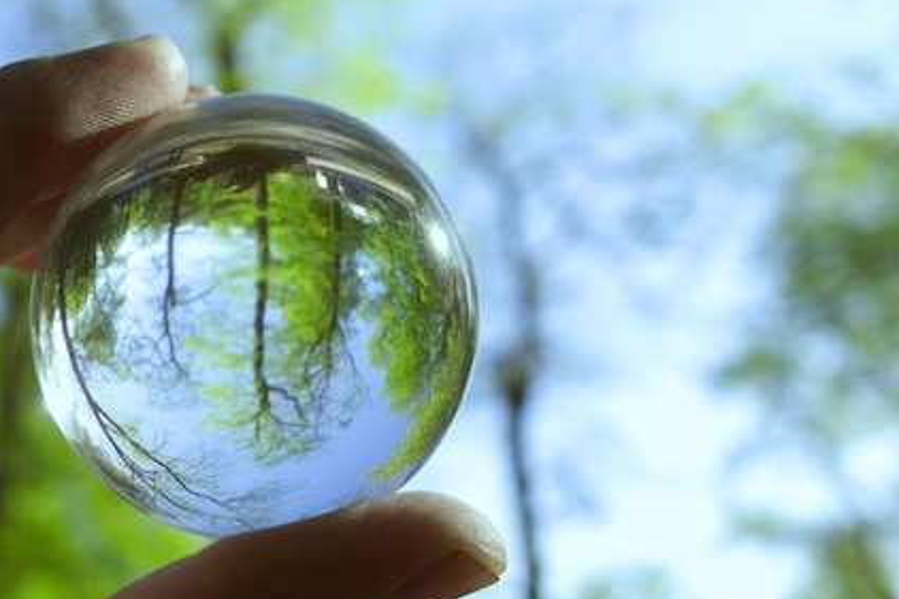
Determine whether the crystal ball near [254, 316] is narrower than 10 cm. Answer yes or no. yes
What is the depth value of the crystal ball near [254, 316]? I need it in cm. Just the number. 21.2
